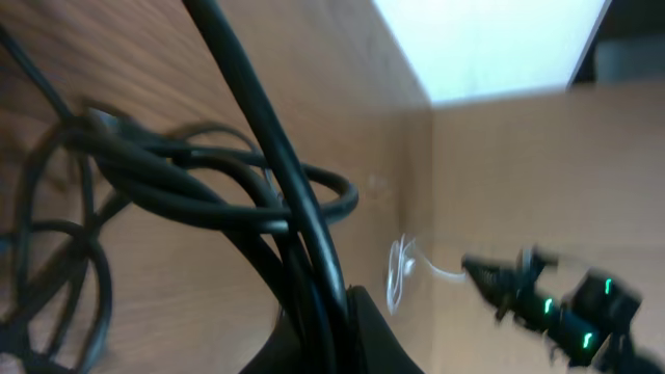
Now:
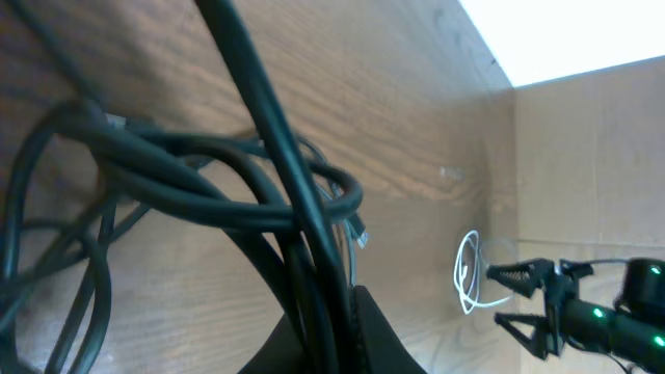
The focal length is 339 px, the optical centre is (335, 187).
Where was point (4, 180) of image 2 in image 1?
[13, 183]
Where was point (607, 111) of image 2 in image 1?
[503, 133]
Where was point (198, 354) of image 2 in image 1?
[170, 339]
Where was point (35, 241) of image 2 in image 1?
[38, 237]
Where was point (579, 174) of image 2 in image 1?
[482, 184]
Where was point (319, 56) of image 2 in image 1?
[274, 77]
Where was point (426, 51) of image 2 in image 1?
[361, 74]
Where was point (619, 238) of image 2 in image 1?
[510, 238]
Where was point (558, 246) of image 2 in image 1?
[465, 246]
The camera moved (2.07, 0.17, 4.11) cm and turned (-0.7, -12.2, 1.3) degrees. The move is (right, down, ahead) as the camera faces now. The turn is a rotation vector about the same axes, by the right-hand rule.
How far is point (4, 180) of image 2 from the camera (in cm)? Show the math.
Same point in image 1: (13, 183)
Lens distortion: small
Corrected for the turn = (13, 183) rotated by (0.7, 12.2, -1.3) degrees = (129, 185)
Shift in x = 129 − 4 = 125 px
Pixels from centre = 129 − 335 = -206 px
Depth = (focal length × move right − pixels from centre × move ahead) ÷ shift = (339 × 2.07 − (-206) × 4.11) ÷ 125 = (701.73 − (-846.66)) ÷ 125 = 1548.39 ÷ 125 = 12.4 cm
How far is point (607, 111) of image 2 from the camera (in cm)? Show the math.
Same point in image 1: (503, 133)
Lens distortion: small
Corrected for the turn = (503, 133) rotated by (0.7, 12.2, -1.3) degrees = (604, 115)
Shift in y = 115 − 111 = 4 px, too small to triangulate
Depth ≈ 78.7 cm
